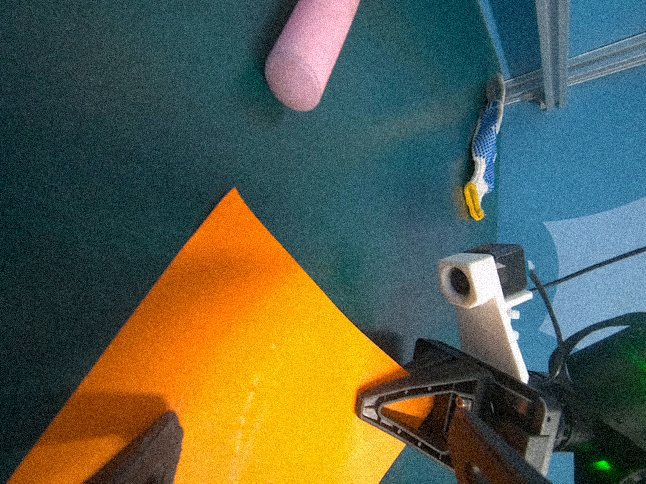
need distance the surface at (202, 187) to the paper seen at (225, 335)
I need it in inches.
2.1 inches
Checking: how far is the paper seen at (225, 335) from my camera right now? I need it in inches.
4.2 inches
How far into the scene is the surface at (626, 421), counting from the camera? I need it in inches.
6.3 inches
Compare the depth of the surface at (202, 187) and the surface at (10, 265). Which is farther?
The surface at (202, 187)
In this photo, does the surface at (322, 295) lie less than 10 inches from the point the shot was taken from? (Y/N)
Y
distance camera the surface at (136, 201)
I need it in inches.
3.3 inches
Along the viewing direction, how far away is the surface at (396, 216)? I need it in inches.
8.6 inches
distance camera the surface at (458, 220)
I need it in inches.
13.7 inches
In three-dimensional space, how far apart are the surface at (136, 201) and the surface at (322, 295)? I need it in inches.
3.8 inches
